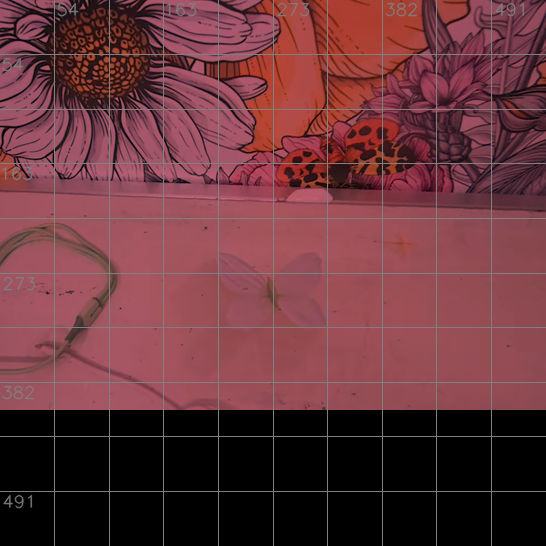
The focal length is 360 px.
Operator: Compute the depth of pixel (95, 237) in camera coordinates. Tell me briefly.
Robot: Close to 36 centimeters.
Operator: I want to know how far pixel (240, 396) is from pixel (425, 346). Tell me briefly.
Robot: That's roughly 16 centimeters.
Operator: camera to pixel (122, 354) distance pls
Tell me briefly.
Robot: Somewhere near 28 centimeters.
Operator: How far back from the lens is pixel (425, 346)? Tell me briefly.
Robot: Pixel (425, 346) sits about 31 centimeters away.
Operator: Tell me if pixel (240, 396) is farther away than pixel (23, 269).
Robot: nope
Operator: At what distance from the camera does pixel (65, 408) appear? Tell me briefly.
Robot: Somewhere near 25 centimeters.
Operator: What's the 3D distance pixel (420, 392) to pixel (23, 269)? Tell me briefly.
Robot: Estimated: 37 centimeters.
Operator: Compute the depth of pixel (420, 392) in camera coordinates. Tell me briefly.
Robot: 29 centimeters or so.
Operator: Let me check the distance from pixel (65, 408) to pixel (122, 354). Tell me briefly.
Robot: My estimate is 6 centimeters.
